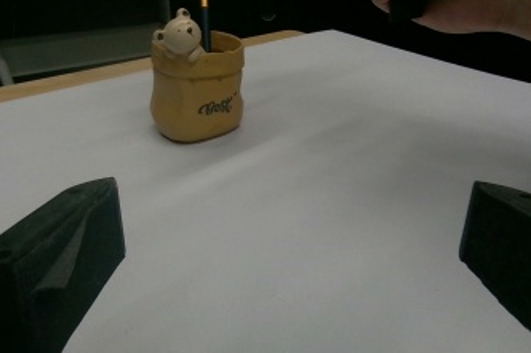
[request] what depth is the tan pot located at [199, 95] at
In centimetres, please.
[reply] 28.2 centimetres
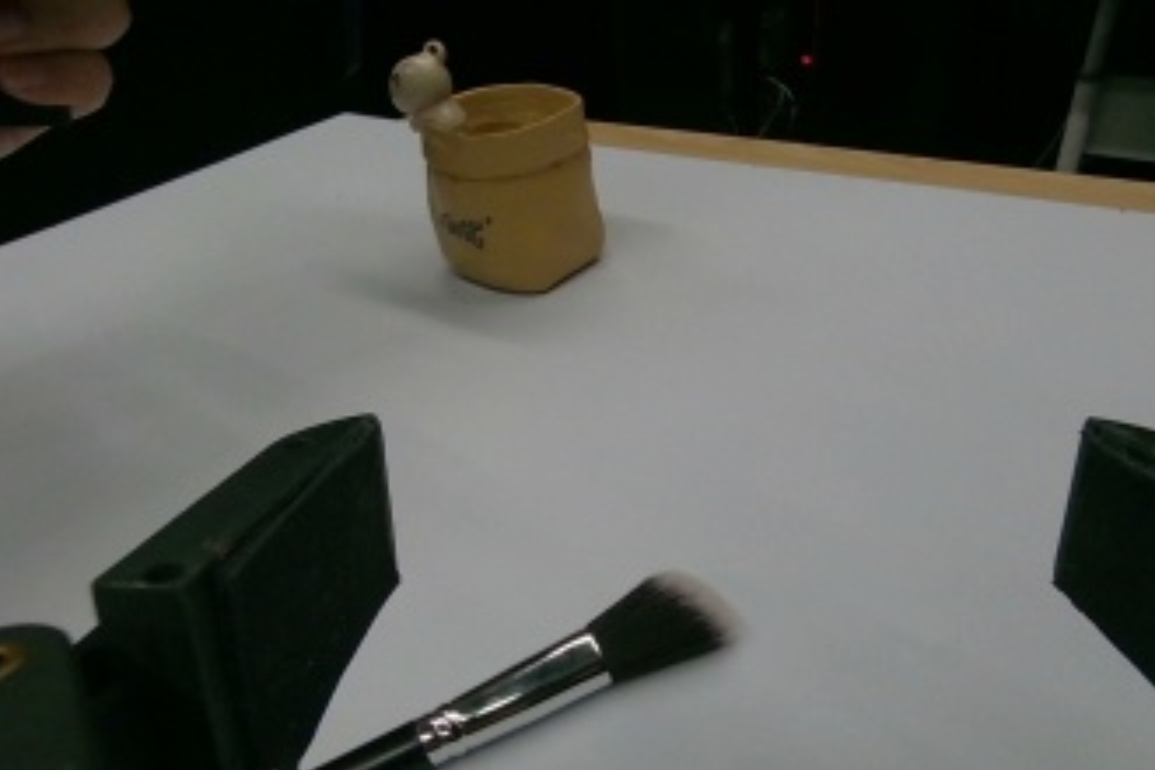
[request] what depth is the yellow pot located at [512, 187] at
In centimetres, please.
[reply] 32.6 centimetres
